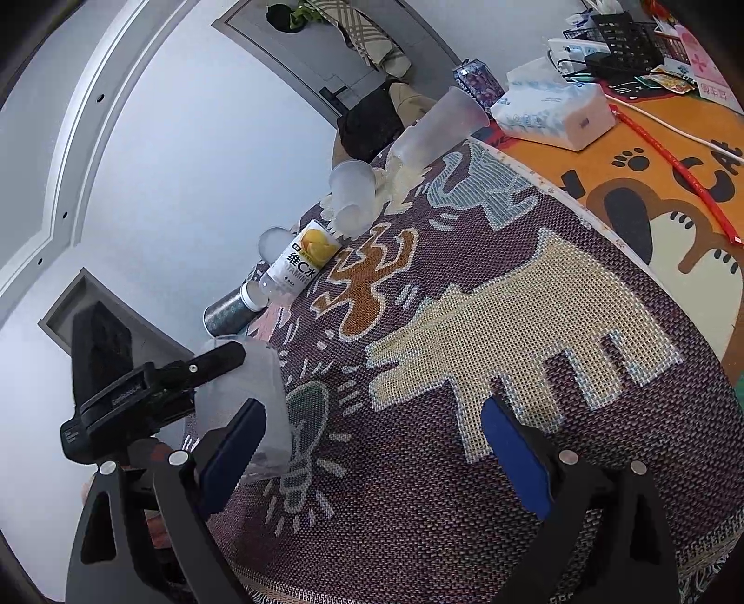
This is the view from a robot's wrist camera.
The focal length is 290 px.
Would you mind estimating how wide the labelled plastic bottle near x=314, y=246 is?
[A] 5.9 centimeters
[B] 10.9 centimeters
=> A
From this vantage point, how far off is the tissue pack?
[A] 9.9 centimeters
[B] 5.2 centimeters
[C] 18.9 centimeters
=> C
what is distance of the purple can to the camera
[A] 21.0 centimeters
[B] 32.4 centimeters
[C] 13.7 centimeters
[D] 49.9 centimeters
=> B
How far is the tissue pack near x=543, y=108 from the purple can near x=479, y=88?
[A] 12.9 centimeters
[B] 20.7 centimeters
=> B
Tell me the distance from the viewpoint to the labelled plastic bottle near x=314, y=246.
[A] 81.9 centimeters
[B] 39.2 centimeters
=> B
